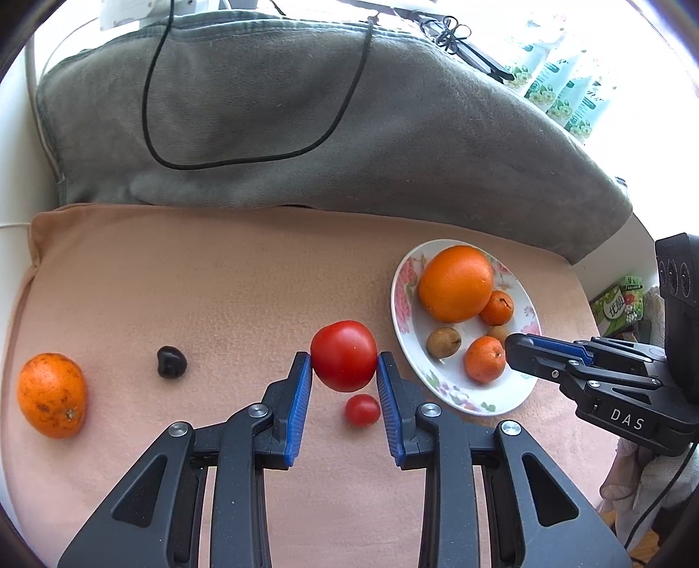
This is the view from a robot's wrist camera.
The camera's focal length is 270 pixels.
Could you estimate how far the tomato at [344, 355] is from the camera? 4.4 in
What's the distance to the spot at [266, 401] from the camera position? 3.3 in
How much distance lies between the spot at [419, 307] and the tomato at [344, 355], point to point? 5.6 in
Is the spot at [399, 110] nearer to the point the photo was taken from than the spot at [334, 313]? Yes
Range to the spot at [466, 317]? 8.3 in
please estimate depth for the spot at [405, 249] 11.0 in
If I'm looking through this camera, how far away is the spot at [419, 307]? 9.3 in
Is the gap between the camera and the spot at [140, 164] smaller than 5 in? No
